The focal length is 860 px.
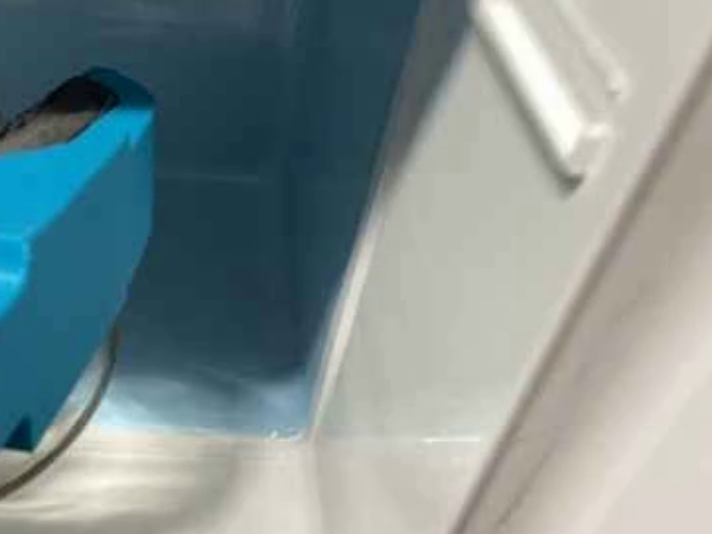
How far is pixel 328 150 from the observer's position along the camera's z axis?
26.2 cm

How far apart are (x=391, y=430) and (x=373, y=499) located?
0.79 inches

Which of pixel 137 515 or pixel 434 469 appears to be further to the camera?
pixel 137 515

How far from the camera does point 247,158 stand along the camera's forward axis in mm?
346

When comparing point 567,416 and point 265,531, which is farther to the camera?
point 265,531

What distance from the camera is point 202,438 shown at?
0.848ft

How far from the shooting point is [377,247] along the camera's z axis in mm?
201

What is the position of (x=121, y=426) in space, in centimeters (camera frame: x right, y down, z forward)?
(-7.1, 4.9, 25.6)

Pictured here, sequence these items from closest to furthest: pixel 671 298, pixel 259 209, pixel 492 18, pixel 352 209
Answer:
pixel 671 298, pixel 492 18, pixel 352 209, pixel 259 209

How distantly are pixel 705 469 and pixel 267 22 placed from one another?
0.772 feet

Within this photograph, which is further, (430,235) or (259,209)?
(259,209)

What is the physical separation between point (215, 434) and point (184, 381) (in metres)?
0.02

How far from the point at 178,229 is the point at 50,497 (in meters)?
0.12

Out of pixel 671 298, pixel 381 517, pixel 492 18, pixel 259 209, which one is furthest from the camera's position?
pixel 259 209

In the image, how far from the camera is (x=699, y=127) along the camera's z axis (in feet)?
0.32

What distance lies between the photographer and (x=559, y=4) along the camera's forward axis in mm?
120

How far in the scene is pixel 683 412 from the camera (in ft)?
0.37

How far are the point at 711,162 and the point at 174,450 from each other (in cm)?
19.2

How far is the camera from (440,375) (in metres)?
0.16

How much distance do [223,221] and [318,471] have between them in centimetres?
12.1

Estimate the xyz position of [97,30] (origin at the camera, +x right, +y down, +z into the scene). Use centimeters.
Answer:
(-9.2, -8.5, 29.7)

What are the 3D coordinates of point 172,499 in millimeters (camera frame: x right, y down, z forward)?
(-52, 66, 243)

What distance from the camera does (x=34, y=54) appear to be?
0.30 meters
